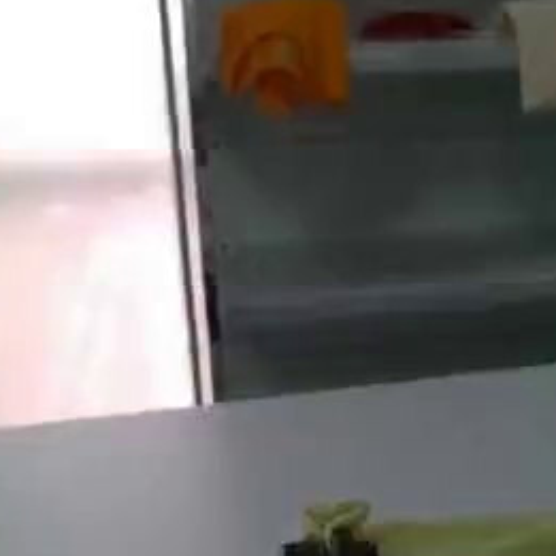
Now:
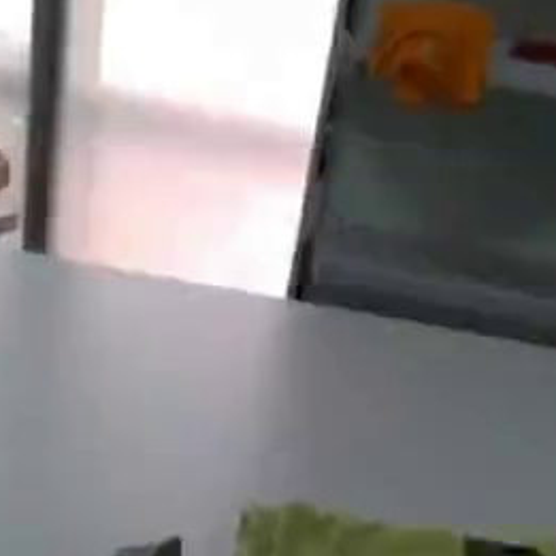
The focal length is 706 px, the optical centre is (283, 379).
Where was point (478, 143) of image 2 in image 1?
[344, 131]
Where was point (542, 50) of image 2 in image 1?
[389, 24]
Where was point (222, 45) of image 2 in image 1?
[42, 88]
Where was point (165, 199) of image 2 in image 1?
[26, 268]
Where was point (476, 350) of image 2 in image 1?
[475, 405]
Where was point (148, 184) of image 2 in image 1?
[2, 257]
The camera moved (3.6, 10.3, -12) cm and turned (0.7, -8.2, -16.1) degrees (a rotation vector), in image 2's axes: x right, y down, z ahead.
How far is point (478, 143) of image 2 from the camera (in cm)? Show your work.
Same point in image 1: (344, 131)
Lens distortion: small
Corrected for the turn = (344, 131) rotated by (-0.7, 8.2, 16.1) degrees = (514, 175)
Shift in x = 514 − 478 = 36 px
Pixels from centre = 514 − 283 = 231 px
Depth = (focal length × move right − pixels from centre × move ahead) ÷ shift = (706 × 3.6 − 231 × (-12)) ÷ 36 = (2541.6 − (-2772)) ÷ 36 = 5313.6 ÷ 36 = 147.6 cm
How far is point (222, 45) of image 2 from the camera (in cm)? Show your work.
Same point in image 1: (42, 88)
Lens distortion: small
Corrected for the turn = (42, 88) rotated by (-0.7, 8.2, 16.1) degrees = (234, 67)
Shift in y = 67 − 45 = 22 px
Pixels from centre = 67 − 379 = -312 px
Depth = (focal length × move down − pixels from centre × move ahead) ÷ shift = (706 × 10.3 − (-312) × (-12)) ÷ 22 = (7271.8 − 3744) ÷ 22 = 3527.8 ÷ 22 = 160.4 cm
